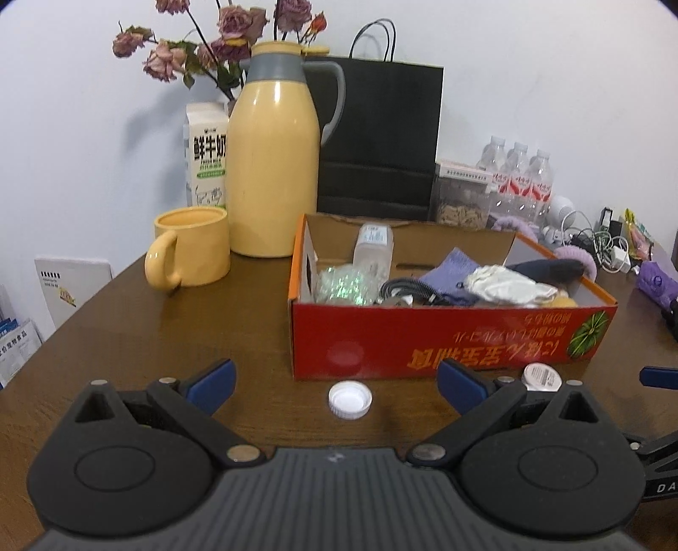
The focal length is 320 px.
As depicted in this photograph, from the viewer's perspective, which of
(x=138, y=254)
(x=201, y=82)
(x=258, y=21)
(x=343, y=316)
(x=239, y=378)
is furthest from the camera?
(x=138, y=254)

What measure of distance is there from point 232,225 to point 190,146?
0.541 ft

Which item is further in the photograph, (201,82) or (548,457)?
(201,82)

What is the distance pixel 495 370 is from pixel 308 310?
17.4 cm

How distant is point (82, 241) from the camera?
0.712m

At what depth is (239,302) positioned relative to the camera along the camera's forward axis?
0.331 m

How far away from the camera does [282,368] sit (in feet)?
0.805

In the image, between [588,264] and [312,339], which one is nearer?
[312,339]

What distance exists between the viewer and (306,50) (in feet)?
1.149

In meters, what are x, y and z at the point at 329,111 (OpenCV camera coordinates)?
(-0.014, -0.298, 0.493)

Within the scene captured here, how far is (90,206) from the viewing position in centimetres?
66.7

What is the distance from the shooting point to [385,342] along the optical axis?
217mm

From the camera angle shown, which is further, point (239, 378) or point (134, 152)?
point (134, 152)

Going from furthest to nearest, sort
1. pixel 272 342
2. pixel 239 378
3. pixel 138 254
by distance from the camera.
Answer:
pixel 138 254 > pixel 272 342 > pixel 239 378

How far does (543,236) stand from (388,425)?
67.7 cm

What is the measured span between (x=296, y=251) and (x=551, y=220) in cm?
64.5

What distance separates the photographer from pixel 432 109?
46.5cm

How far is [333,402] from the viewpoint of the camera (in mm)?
204

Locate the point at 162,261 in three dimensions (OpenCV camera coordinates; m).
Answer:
(-0.179, -0.022, 0.290)

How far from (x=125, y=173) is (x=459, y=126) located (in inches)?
31.44

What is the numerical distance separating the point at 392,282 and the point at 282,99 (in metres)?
0.276

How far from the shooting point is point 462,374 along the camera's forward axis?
11.5 cm

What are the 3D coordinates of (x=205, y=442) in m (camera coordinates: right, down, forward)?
(-0.030, 0.037, 0.062)
